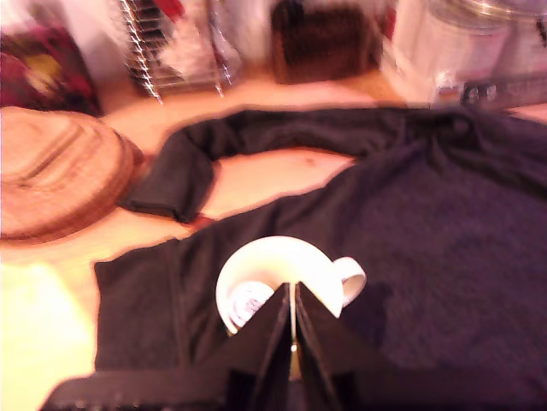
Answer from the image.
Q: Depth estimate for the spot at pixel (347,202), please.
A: About 0.396 m
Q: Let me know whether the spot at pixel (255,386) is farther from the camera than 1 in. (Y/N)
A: Y
